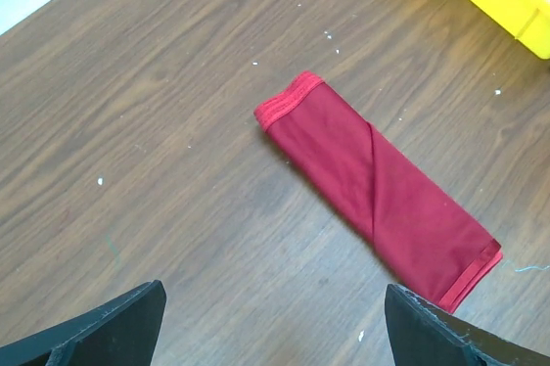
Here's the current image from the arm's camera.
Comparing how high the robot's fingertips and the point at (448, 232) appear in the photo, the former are lower.
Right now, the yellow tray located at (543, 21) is 15 inches from the gripper tips.
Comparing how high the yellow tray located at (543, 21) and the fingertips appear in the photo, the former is higher.
